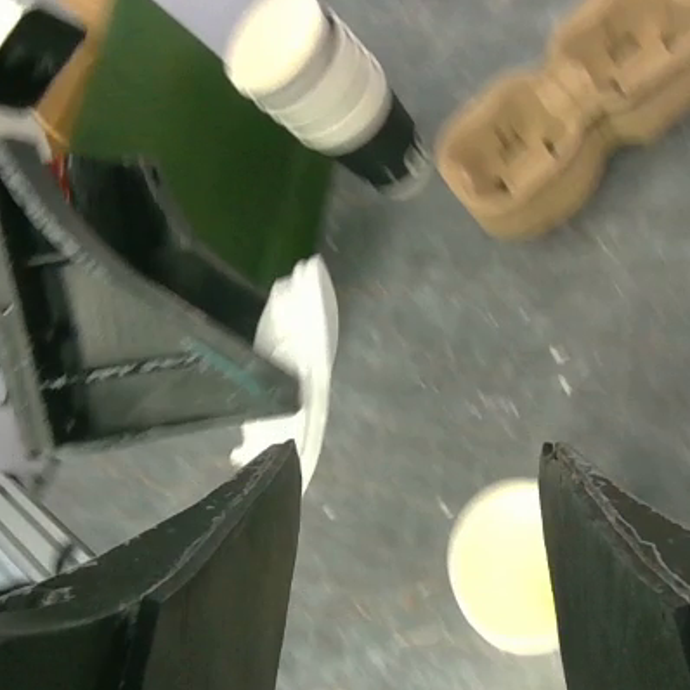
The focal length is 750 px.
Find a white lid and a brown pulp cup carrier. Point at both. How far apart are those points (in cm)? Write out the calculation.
White lid: pixel (279, 33), depth ~ 54.9 cm
Brown pulp cup carrier: pixel (574, 111), depth ~ 51.6 cm
Gap across the image ~ 22.1 cm
Depth gap = 54.9 - 51.6 = 3.3 cm
Total distance = sqrt(gap across the image**2 + depth gap**2) = sqrt(22.1**2 + 3.3**2) = 22.3 cm
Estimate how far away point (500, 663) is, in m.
0.508
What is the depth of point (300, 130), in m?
0.597
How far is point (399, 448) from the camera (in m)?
0.605
